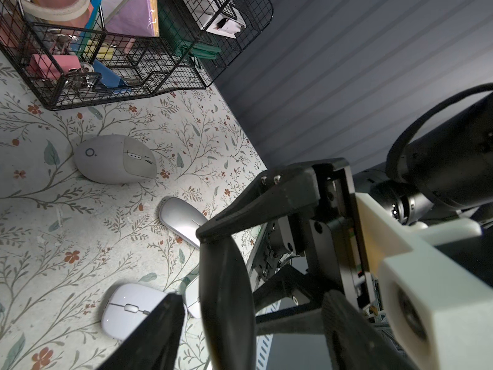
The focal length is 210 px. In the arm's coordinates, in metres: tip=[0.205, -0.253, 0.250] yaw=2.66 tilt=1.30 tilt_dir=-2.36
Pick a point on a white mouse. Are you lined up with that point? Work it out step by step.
White mouse: at (134, 299)
Going straight down, the gripper lands at: (84, 340)
Error right in the picture ≈ 0.031 m
Error up in the picture ≈ 0.039 m
Picture right, in the arm's axes = (cos(yaw), sin(yaw)) = (cos(2.66), sin(2.66)) = (-0.886, 0.463)
Picture up, in the arm's axes = (-sin(yaw), cos(yaw)) = (-0.463, -0.886)
Move = error right · picture right + error up · picture up = 0.031 · (-0.886, 0.463) + 0.039 · (-0.463, -0.886) = (-0.046, -0.020) m
Target = tip + move = (0.205, -0.253) + (-0.046, -0.020) = (0.159, -0.273) m
Distance to move = √((-0.046)² + (-0.020)²) = 0.050 m
Lined up (within 0.02 m)? 0.050 ≥ 0.02, so no
